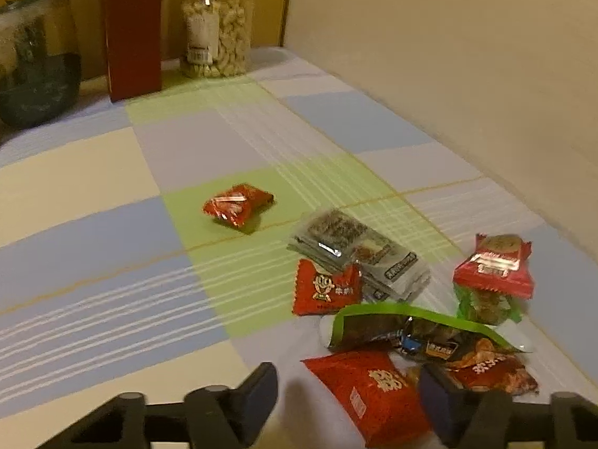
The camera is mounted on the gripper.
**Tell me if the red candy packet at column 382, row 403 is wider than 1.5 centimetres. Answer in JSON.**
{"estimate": true}

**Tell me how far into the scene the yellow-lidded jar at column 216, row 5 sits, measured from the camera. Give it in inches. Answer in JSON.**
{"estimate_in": 15}

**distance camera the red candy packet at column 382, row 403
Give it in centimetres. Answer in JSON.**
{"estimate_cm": 16}

